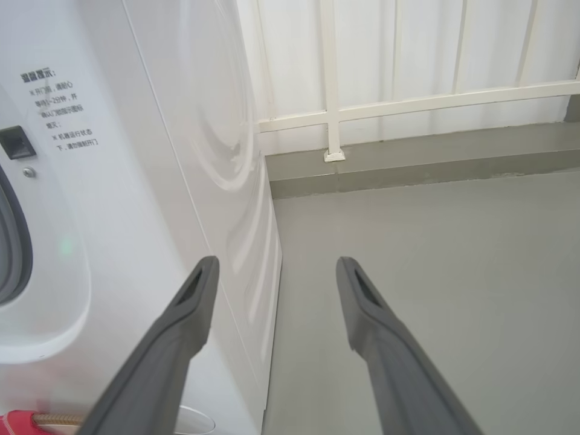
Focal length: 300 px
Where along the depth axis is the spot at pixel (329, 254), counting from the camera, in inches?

The spot at pixel (329, 254) sits about 30.3 in away.

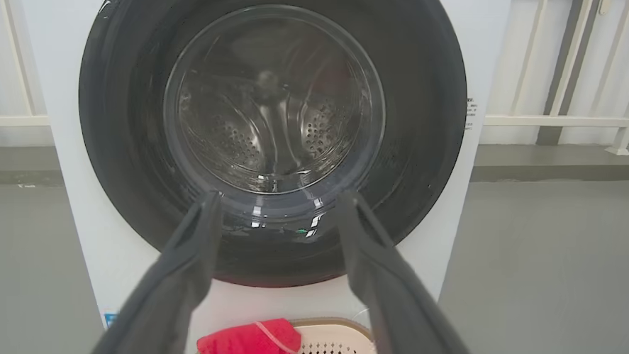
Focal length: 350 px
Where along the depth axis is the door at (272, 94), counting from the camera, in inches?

The door at (272, 94) sits about 18.6 in away.

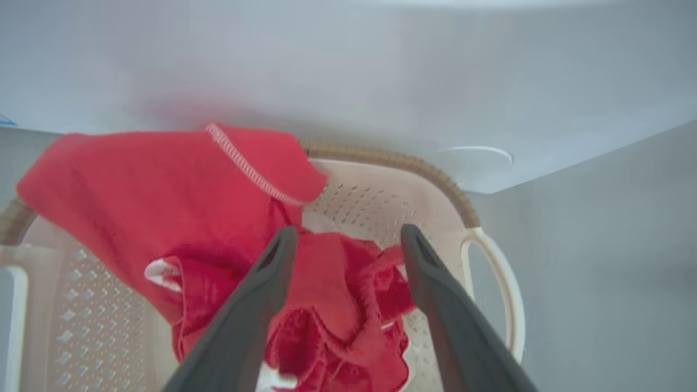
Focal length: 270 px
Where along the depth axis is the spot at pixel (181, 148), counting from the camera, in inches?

The spot at pixel (181, 148) sits about 6.8 in away.

